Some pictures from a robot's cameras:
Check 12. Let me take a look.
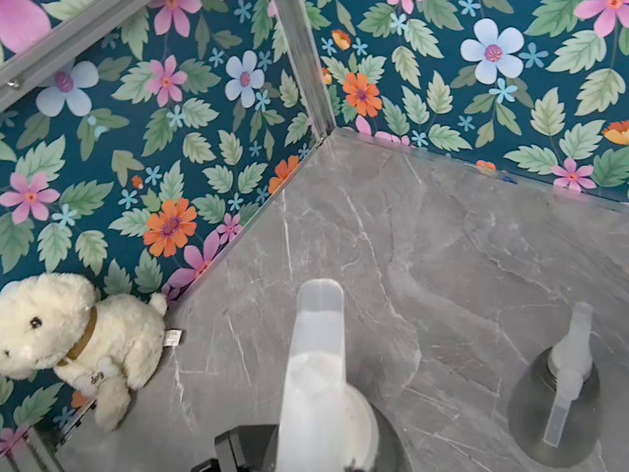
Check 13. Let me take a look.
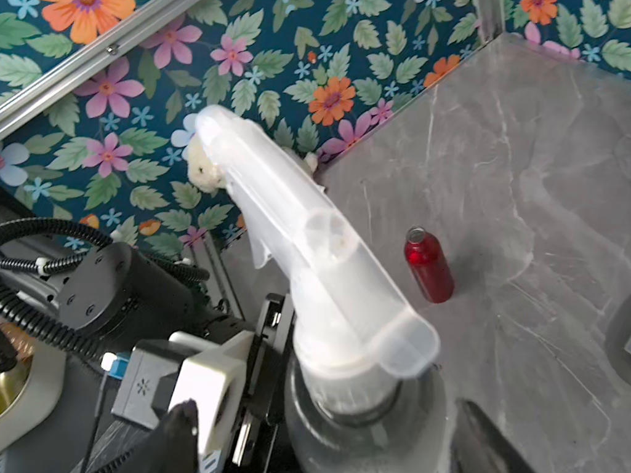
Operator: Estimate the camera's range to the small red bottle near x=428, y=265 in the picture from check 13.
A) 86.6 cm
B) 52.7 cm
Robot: B
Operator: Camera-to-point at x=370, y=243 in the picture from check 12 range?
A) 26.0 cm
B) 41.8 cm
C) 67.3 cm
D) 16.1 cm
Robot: C
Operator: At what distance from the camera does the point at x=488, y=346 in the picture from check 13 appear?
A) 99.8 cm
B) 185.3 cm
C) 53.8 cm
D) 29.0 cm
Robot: C
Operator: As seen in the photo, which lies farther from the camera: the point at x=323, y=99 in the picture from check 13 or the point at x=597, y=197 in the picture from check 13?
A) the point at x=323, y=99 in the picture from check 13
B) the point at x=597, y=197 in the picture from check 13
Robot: A
